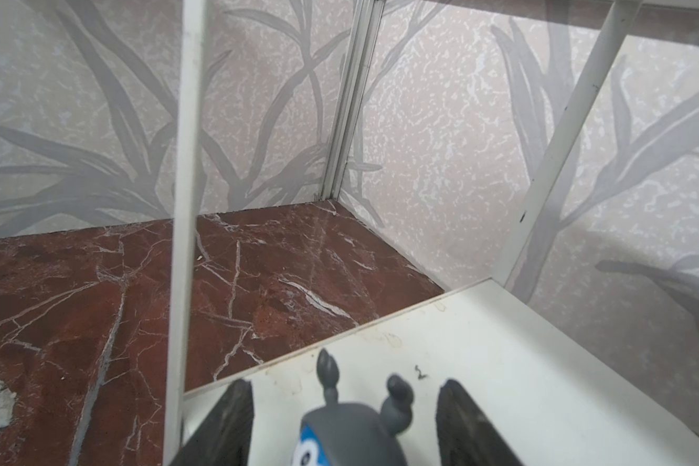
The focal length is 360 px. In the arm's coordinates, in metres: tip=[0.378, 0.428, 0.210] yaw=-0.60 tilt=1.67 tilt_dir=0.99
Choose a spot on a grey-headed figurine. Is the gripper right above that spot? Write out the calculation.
Grey-headed figurine: at (351, 443)
Where the gripper would land: (336, 395)
Offset right in the image: about 0.001 m
Offset up in the image: about -0.016 m
Image right, in the arm's axes = (cos(yaw), sin(yaw)) = (cos(-0.60), sin(-0.60)) = (0.825, -0.565)
Image up, in the arm's axes = (-sin(yaw), cos(yaw)) = (0.565, 0.825)
Move = offset right * image right + offset up * image up = 0.001 * (0.825, -0.565) + (-0.016) * (0.565, 0.825) = (-0.008, -0.014) m
Target = tip + move = (0.378, 0.428) + (-0.008, -0.014) = (0.370, 0.414) m
Length of the move = sqrt((-0.008)^2 + (-0.014)^2) = 0.016 m
Lined up (within 0.02 m)? 0.016 < 0.02, so yes
